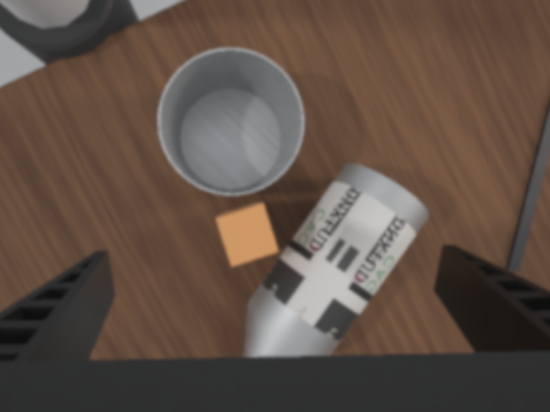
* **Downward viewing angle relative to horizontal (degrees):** 83°
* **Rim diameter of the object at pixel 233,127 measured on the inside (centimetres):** 8.2 cm
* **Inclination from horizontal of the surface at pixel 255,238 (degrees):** 0°
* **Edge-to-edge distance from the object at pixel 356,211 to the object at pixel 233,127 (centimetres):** 3.4 cm
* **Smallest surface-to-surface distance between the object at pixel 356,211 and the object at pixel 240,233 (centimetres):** 1.2 cm
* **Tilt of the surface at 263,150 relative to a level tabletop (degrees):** 0°
